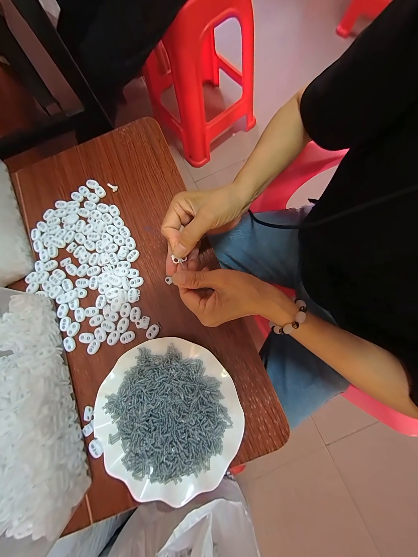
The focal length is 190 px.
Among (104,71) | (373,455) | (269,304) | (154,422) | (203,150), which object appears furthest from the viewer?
(373,455)

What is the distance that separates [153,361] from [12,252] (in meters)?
0.287

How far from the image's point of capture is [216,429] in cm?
24.2

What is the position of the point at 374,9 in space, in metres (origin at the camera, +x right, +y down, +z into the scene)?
(0.794, -1.288, 0.919)

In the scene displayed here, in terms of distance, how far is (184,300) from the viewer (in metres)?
0.233

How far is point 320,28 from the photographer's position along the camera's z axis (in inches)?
47.04

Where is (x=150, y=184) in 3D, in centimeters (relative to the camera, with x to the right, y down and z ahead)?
(-10.4, -16.6, 34.0)

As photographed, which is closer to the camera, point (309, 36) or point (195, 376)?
point (195, 376)

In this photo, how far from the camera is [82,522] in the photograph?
253mm

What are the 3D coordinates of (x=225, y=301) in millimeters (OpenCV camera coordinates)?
(18, 26, 218)

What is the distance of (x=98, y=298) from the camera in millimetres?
303

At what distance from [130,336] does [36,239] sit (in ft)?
0.795

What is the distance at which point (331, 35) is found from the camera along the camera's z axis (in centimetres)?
119.4

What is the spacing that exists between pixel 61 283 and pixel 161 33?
0.721 m

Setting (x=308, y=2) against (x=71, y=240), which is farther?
(x=308, y=2)

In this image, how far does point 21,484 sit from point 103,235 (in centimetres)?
33.3

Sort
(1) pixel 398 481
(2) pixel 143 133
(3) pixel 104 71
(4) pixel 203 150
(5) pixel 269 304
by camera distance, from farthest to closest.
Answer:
(1) pixel 398 481
(4) pixel 203 150
(3) pixel 104 71
(2) pixel 143 133
(5) pixel 269 304

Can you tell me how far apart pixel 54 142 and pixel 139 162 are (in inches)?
10.73

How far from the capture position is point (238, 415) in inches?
9.44

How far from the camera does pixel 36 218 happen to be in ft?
1.114

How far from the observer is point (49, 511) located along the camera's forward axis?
0.205m

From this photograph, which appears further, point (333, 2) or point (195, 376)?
point (333, 2)

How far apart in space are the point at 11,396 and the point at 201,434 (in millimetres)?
257
